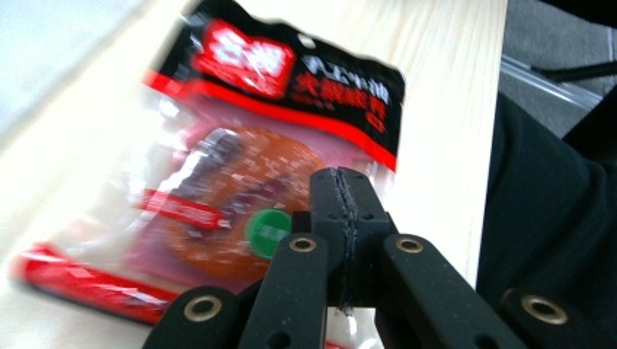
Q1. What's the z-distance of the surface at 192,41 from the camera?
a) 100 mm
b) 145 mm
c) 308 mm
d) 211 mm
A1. b

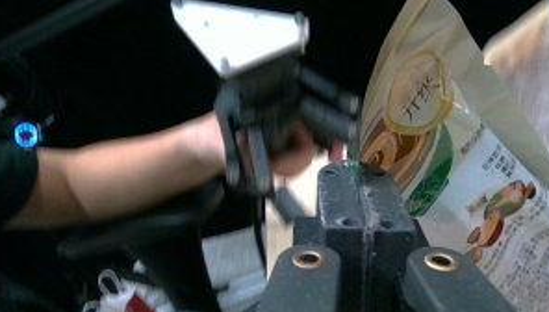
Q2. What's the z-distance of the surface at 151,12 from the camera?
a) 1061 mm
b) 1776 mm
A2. a

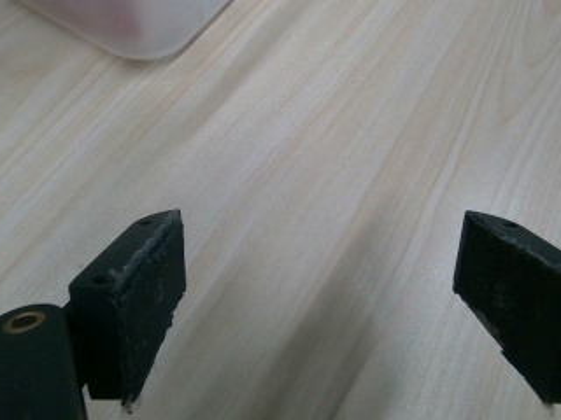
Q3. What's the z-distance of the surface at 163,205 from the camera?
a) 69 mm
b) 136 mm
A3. b

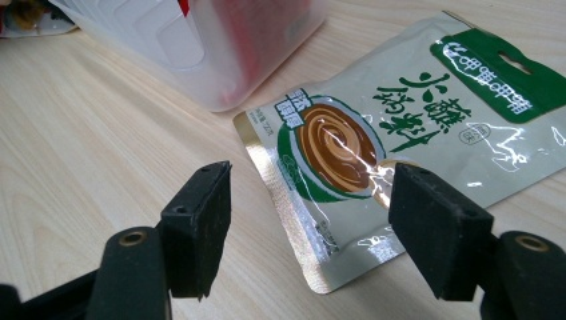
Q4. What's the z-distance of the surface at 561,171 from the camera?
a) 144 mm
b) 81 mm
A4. a

